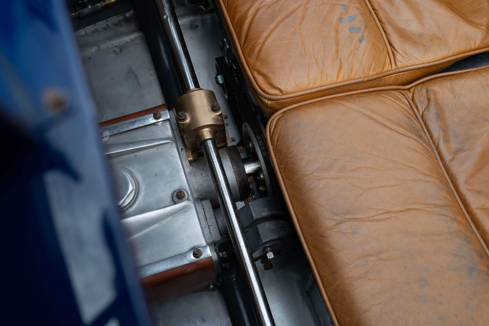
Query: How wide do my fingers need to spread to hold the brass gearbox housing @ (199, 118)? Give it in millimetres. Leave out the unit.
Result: 67
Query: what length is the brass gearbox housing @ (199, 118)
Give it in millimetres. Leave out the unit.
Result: 95
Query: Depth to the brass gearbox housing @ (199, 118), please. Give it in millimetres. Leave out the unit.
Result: 598
